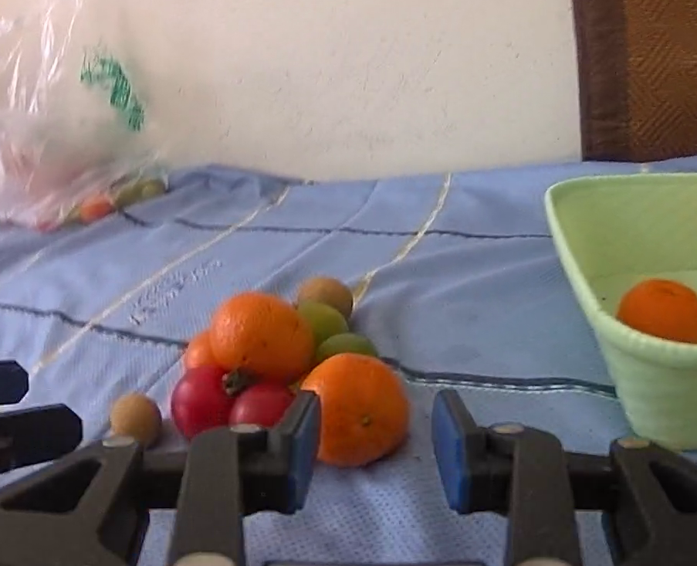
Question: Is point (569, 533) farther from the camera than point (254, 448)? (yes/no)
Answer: No

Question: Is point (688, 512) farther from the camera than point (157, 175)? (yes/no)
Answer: No

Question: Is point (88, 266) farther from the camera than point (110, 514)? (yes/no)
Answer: Yes

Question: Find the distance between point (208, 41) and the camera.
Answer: Approximately 49.2 centimetres

